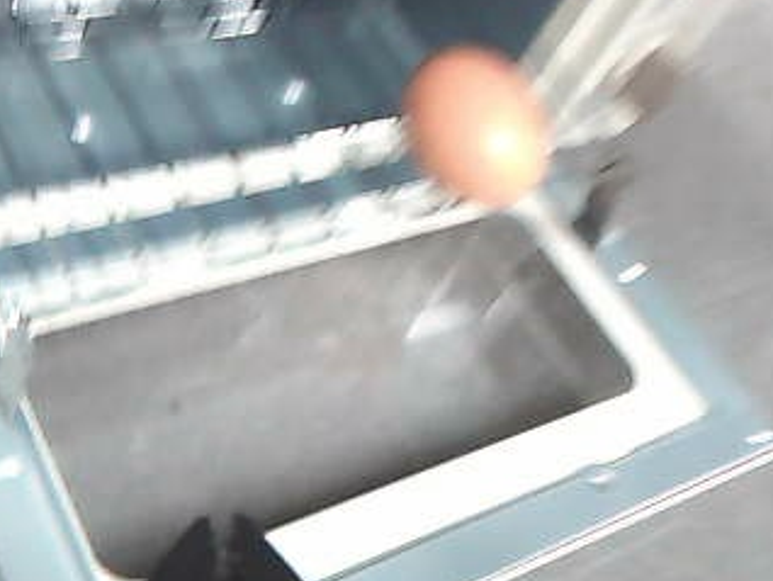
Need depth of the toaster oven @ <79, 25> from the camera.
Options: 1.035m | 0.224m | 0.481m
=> 0.481m
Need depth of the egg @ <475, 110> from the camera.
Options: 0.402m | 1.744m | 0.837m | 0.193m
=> 0.402m
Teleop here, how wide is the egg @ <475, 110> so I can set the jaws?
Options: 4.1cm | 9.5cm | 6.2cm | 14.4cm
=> 6.2cm
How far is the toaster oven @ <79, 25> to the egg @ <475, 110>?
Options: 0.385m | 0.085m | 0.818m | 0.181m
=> 0.181m
